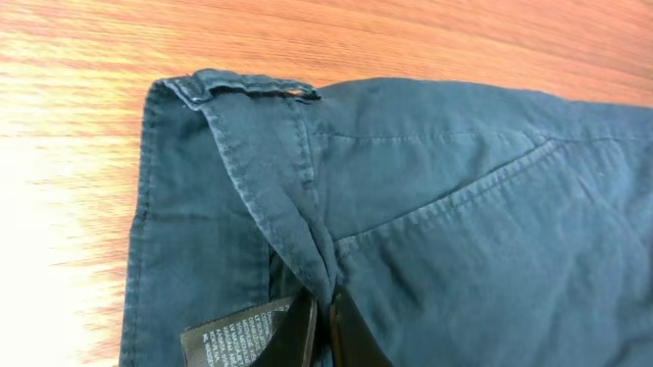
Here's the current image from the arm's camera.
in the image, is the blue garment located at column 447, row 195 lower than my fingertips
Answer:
No.
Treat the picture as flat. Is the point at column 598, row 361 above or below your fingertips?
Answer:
The point at column 598, row 361 appears below the fingertips in the picture.
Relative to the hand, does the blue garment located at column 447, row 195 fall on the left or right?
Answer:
I'm going with right.
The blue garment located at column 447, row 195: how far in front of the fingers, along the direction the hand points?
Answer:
Still 63 millimeters.
